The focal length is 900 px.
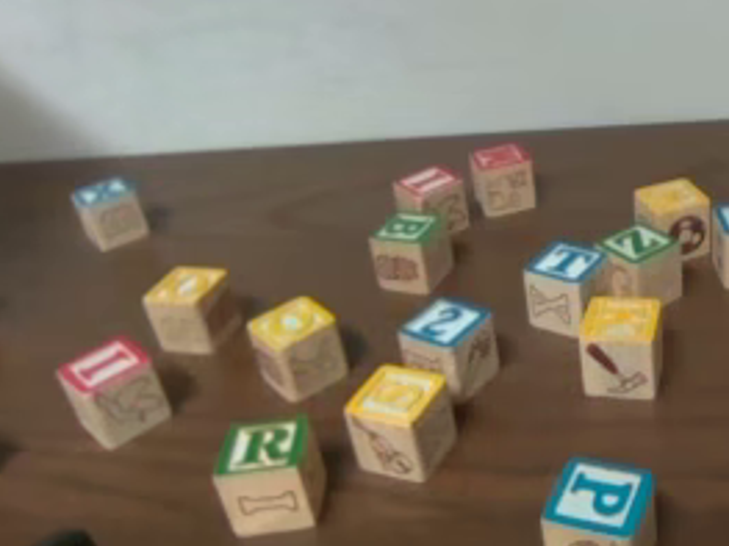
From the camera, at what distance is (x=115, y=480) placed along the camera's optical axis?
1.271 feet

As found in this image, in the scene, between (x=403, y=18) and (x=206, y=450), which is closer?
(x=206, y=450)

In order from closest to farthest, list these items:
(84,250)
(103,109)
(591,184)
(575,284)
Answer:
(575,284) < (591,184) < (84,250) < (103,109)

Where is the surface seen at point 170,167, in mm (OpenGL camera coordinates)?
(-131, 74, -673)

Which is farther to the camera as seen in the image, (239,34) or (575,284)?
(239,34)

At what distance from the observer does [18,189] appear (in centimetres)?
68.6

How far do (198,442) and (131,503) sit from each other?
1.47 inches

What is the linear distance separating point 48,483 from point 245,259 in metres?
0.177

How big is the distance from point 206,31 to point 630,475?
46.7cm

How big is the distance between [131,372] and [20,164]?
382 millimetres

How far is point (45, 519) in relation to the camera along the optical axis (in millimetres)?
377

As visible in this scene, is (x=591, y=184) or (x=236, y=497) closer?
(x=236, y=497)

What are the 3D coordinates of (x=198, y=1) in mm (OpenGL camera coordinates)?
(-106, 180, -632)

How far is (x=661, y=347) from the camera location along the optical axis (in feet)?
1.167

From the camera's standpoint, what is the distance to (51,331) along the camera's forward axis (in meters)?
0.504

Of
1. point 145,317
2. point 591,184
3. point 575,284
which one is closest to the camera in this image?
point 575,284

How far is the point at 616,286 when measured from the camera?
1.294ft

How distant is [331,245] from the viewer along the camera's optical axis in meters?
0.527

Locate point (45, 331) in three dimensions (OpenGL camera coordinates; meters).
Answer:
(-0.159, -0.030, -0.505)

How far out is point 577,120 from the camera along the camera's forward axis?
60.1 cm

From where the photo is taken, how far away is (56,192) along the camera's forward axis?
2.192 ft

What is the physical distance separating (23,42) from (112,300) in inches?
10.16

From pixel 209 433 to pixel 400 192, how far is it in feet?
0.568
